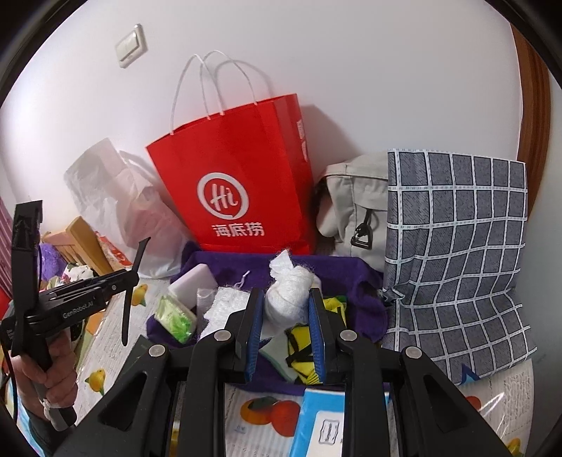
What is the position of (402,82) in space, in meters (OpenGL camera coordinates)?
(0.188, 0.252, -0.242)

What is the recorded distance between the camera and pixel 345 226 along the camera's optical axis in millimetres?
326

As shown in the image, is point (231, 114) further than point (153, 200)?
No

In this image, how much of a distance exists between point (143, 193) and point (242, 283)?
27.8cm

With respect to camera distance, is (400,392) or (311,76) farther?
(311,76)

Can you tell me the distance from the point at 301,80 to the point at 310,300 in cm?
33.5

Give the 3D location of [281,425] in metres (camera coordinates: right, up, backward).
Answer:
(-0.005, -0.233, -0.197)

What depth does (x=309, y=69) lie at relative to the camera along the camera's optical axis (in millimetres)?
265

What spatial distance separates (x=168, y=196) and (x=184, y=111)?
223 mm

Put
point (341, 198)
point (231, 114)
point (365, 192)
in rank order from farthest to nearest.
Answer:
point (341, 198) → point (365, 192) → point (231, 114)

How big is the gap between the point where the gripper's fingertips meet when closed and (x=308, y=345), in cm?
14.4

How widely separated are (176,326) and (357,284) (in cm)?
28.0

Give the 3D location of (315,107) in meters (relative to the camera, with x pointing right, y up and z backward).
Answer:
(0.049, 0.218, -0.309)

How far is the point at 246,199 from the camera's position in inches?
12.14

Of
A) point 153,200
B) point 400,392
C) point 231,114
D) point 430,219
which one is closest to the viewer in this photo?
point 400,392

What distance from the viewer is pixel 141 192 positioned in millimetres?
361

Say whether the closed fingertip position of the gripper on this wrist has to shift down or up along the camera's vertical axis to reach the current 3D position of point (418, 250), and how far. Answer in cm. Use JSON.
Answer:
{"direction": "up", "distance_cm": 2.3}

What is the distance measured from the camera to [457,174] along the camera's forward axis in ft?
0.621

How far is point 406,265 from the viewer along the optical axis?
0.234 meters

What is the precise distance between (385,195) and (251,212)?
0.193m

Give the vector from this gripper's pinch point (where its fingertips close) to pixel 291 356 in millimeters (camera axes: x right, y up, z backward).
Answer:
(6, -104, -103)

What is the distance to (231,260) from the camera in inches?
15.64

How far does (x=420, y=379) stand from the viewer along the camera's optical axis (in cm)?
4.6

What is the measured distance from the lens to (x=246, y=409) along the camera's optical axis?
218 millimetres

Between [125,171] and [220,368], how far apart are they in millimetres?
399

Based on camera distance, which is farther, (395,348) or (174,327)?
(174,327)

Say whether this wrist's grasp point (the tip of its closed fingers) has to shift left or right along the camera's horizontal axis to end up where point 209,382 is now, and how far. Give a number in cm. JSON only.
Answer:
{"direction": "left", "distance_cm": 2.3}
